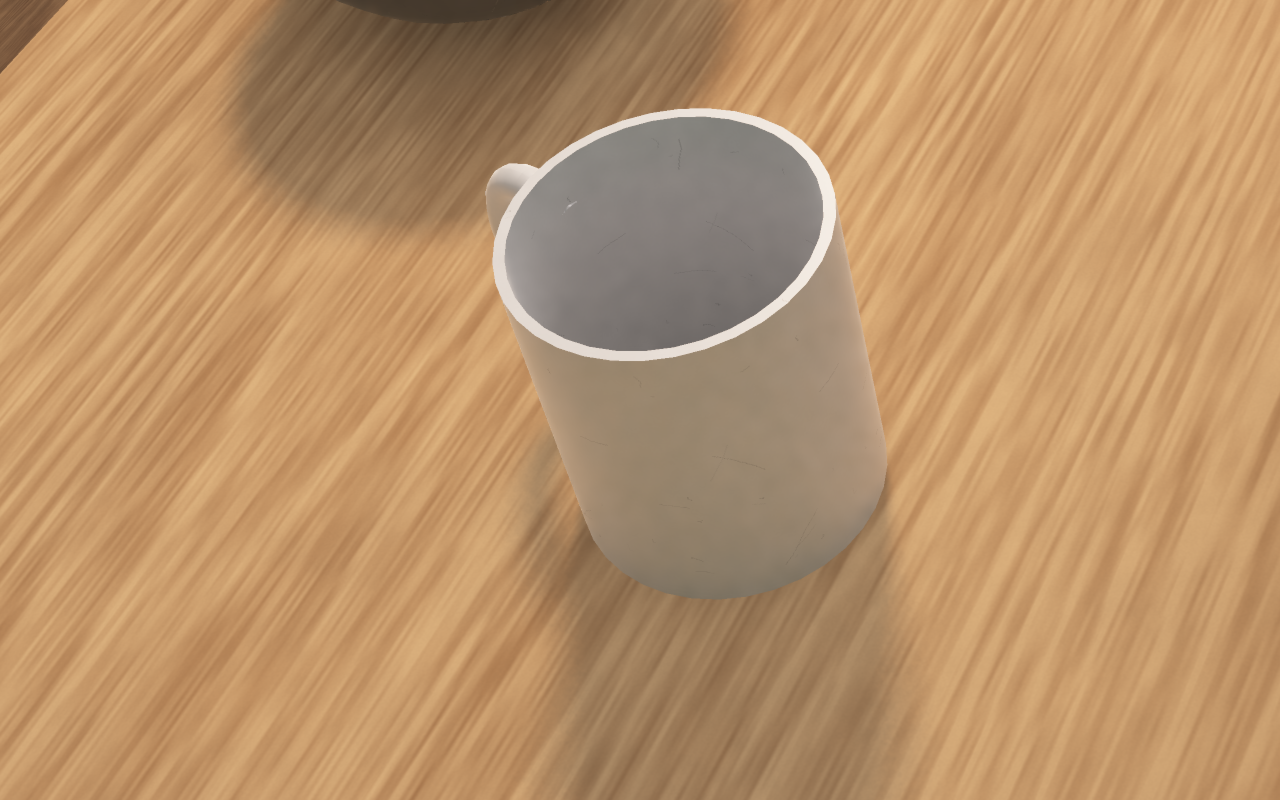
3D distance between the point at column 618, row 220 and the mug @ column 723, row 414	8.1 cm
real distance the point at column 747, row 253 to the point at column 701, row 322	3.2 cm
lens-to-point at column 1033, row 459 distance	58.6 cm
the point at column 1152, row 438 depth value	58.2 cm
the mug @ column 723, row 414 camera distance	52.4 cm
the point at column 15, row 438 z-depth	67.2 cm
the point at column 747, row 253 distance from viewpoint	59.3 cm
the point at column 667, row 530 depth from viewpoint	55.8 cm
